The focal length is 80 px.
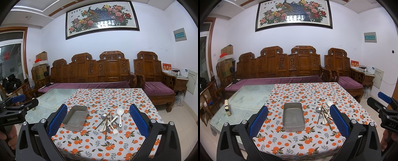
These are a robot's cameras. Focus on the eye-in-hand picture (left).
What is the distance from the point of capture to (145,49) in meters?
1.308

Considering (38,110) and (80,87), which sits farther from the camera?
(80,87)

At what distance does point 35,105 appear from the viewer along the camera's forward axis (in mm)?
124

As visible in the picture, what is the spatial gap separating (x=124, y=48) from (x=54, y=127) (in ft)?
5.558

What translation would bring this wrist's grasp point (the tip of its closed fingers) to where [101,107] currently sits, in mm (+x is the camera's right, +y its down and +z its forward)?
(22, 157, 479)

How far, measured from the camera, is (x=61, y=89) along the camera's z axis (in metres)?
1.101

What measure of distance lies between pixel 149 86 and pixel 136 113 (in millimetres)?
1243

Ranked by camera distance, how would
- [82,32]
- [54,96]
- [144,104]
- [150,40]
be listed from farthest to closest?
1. [82,32]
2. [150,40]
3. [54,96]
4. [144,104]

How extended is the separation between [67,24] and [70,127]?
2267 mm

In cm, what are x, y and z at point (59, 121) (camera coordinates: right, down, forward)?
(-5.3, 5.2, 8.4)

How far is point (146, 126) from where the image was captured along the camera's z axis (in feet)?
0.205

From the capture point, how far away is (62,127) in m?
0.395

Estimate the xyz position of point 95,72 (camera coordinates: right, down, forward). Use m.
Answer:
(-0.063, -0.231, 1.634)

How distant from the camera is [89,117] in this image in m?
0.494

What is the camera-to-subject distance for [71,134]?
13.68 inches

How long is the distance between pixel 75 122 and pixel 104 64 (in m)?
1.340

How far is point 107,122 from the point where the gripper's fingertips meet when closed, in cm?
37.5

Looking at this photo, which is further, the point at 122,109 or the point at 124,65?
the point at 124,65

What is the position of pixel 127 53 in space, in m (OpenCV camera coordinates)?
(0.607, -0.629, 1.452)

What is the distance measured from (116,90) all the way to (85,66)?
1.050 meters

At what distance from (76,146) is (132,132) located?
30.5 centimetres

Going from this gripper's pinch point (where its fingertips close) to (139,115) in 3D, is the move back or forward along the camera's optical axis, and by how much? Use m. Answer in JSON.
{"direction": "back", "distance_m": 0.046}

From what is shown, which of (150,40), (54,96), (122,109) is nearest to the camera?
(122,109)

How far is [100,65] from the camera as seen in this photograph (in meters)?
1.599

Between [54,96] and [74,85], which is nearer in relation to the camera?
[54,96]

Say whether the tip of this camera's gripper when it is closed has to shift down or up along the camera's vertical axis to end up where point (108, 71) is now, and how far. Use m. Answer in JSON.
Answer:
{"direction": "up", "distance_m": 0.296}

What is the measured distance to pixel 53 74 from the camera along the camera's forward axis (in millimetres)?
1920
